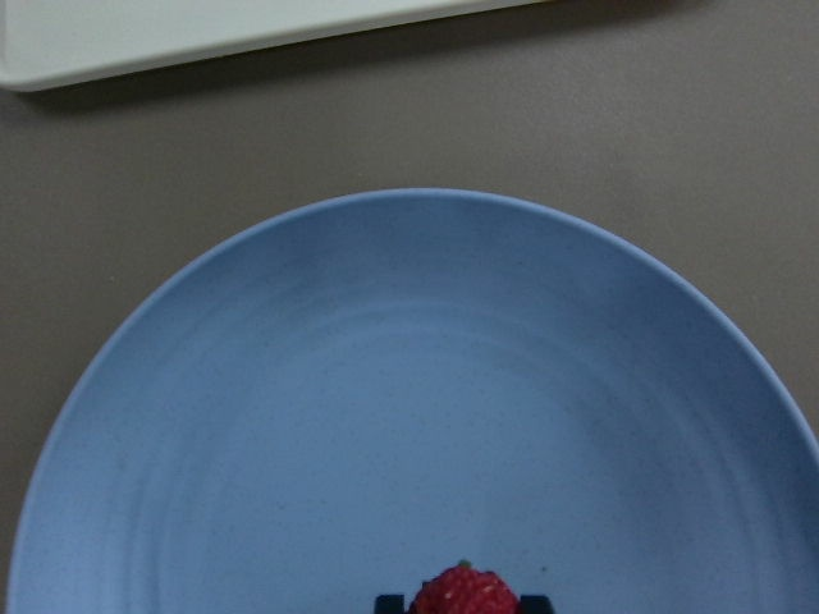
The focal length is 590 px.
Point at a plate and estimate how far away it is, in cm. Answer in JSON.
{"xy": [397, 384], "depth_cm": 18.6}
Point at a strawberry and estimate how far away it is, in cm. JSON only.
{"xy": [465, 589], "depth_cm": 14.4}
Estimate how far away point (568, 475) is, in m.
0.177
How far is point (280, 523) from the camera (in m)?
0.182
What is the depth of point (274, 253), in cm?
17.7
